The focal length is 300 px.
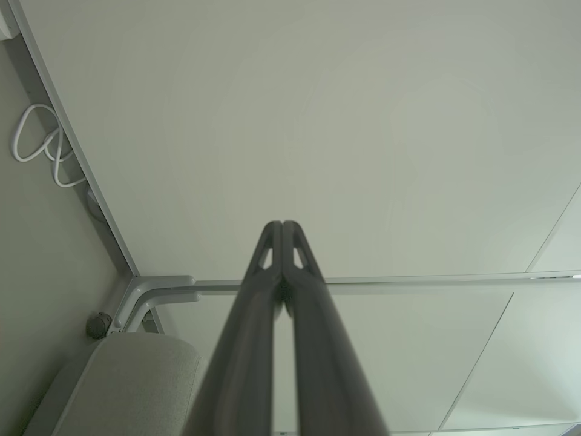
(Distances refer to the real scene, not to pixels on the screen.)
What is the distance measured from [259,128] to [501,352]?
1.196 meters

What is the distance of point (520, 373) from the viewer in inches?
46.83

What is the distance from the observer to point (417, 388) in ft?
4.138

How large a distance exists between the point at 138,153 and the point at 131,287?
0.436 meters

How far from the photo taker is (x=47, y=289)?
64.4 centimetres

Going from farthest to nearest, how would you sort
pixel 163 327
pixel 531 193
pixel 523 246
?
pixel 163 327
pixel 523 246
pixel 531 193

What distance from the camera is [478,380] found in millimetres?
1226

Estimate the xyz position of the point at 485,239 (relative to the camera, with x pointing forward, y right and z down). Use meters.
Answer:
(0.811, 0.541, 0.059)

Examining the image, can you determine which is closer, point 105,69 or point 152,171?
point 105,69

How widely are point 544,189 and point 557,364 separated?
3.024ft

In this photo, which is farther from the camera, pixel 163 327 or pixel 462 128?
pixel 163 327

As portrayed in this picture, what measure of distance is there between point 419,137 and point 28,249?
2.826 ft

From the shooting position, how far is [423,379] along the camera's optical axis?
121.2 cm

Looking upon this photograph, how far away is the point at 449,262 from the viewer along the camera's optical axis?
86.4 centimetres

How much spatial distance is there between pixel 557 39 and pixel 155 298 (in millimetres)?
1182

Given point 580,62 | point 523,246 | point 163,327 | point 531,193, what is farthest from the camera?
point 163,327

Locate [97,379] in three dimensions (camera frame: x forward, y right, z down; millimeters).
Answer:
(573, -380, 318)

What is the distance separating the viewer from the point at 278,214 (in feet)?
2.486

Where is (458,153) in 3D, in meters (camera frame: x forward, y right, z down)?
(0.658, 0.381, -0.146)

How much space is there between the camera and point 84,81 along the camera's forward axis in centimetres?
56.0

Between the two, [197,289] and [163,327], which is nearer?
[197,289]

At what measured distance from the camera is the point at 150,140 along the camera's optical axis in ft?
2.089

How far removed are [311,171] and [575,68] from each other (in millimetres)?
566
